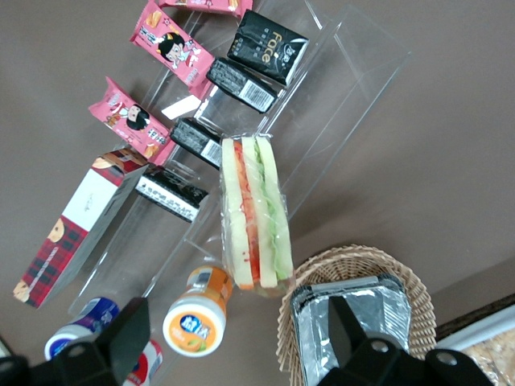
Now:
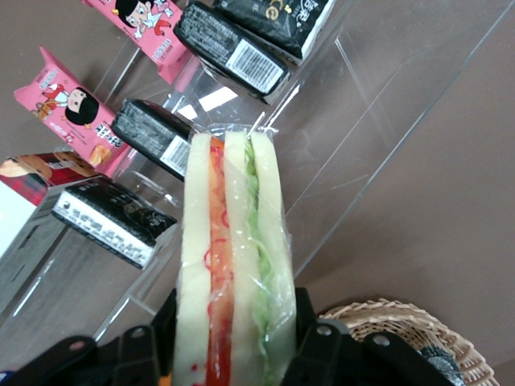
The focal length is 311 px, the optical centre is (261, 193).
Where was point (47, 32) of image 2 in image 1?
[102, 60]
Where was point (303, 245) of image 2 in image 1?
[296, 208]
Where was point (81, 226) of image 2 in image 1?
[153, 197]
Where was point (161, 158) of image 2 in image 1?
[201, 154]
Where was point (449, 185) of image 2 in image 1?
[400, 160]
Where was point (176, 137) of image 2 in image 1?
[210, 140]
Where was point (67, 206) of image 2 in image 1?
[144, 185]
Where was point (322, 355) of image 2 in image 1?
on the gripper
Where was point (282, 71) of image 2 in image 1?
[273, 98]
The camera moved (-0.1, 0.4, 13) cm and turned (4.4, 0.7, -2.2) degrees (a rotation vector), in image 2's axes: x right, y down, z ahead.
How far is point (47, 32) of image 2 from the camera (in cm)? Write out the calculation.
In image 1: (102, 60)
Lens distortion: small
Without the rotation = (102, 60) rotated by (-4.4, -0.7, 2.2) degrees = (107, 81)
Parallax in x = 107 − 47 = 60 px
Pixels from centre = 107 − 261 = -154 px
Depth = (focal length × move right − pixels from centre × move ahead) ÷ parallax = (311 × (-0.1) − (-154) × 13) ÷ 60 = (-31.1 − (-2002)) ÷ 60 = 1970.9 ÷ 60 = 32.8 cm
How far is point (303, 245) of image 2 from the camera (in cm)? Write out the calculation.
In image 1: (296, 208)
Lens distortion: small
Without the rotation = (296, 208) rotated by (-4.4, -0.7, 2.2) degrees = (291, 233)
Parallax in x = 291 − 303 = -12 px
Pixels from centre = 291 − 261 = 30 px
Depth = (focal length × move right − pixels from centre × move ahead) ÷ parallax = (311 × (-0.1) − 30 × 13) ÷ (-12) = (-31.1 − 390) ÷ (-12) = -421.1 ÷ (-12) = 35.1 cm
